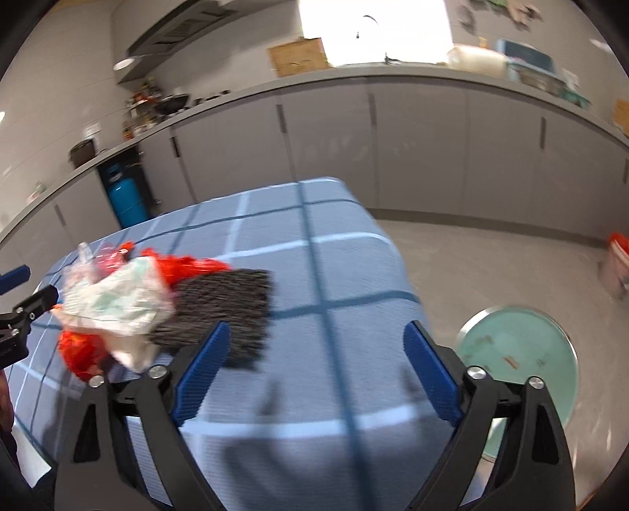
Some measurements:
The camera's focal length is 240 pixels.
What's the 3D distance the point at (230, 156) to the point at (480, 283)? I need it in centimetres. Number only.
139.3
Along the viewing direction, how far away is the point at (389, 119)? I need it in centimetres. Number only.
88.0
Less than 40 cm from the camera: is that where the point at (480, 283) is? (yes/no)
no
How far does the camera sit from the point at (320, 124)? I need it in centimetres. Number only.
99.2
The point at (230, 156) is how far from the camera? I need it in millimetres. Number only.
1240
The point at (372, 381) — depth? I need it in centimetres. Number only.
14.5
